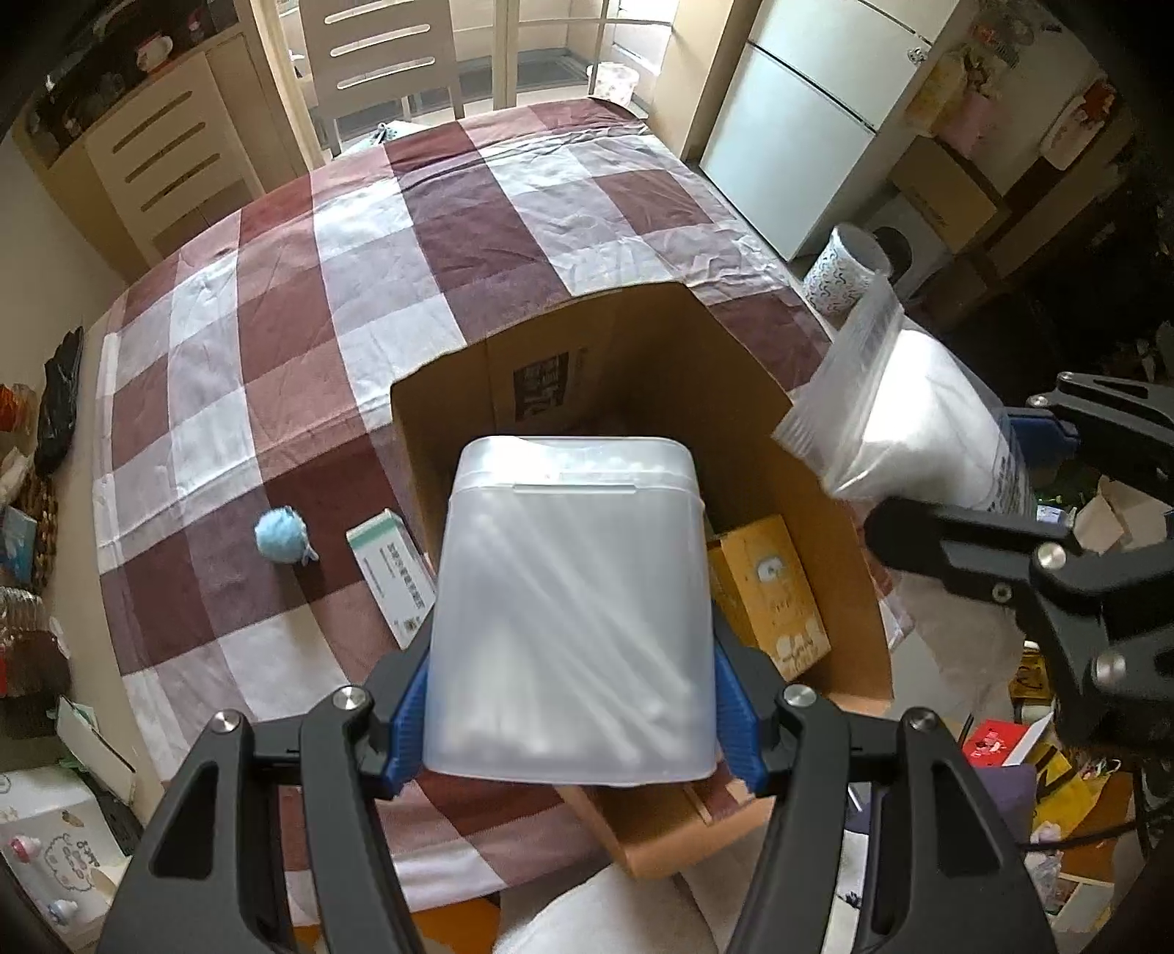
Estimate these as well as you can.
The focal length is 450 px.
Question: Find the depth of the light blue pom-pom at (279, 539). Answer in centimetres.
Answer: 27.6 centimetres

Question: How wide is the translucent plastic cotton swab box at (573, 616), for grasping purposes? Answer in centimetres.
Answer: 5.9 centimetres

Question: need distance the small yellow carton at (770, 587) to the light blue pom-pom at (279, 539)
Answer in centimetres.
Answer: 31.9 centimetres

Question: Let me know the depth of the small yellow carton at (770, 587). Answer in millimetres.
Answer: 204 millimetres

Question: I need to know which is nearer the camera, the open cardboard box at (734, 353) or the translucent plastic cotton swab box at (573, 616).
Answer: the translucent plastic cotton swab box

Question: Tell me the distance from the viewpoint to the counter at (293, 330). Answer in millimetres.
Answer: 346 millimetres

